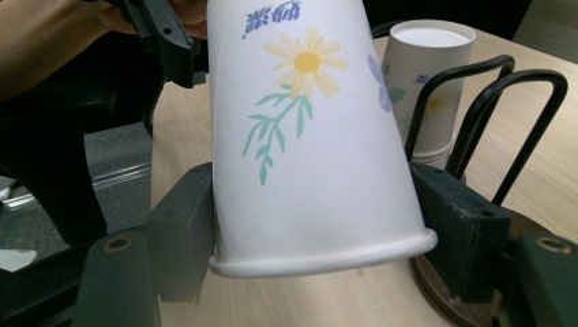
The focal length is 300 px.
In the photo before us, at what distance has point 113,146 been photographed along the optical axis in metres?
1.614

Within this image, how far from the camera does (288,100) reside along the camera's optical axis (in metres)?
0.061

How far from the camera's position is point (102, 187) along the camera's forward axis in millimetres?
1368

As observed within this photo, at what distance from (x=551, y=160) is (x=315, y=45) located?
33.2 cm

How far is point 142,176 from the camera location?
141.6cm

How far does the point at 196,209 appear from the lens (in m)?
0.064

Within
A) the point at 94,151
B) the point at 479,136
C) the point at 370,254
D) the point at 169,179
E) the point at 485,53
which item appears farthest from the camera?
the point at 94,151

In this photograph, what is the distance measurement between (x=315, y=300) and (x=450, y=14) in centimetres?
114.2

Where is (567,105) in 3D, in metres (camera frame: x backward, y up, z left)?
(-0.349, 0.070, -0.332)

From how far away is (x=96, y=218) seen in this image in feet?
1.524

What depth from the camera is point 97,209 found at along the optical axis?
46.3 centimetres

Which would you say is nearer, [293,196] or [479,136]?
[293,196]

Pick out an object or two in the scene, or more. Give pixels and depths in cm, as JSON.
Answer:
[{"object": "cup", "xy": [307, 136], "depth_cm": 5.8}]

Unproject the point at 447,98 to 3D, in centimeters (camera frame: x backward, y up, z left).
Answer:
(-19.8, 4.4, -10.8)

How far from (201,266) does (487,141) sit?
1.122 ft

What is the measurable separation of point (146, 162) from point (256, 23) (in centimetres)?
158.8

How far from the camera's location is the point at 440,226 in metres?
0.069

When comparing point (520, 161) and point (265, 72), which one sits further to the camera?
point (520, 161)
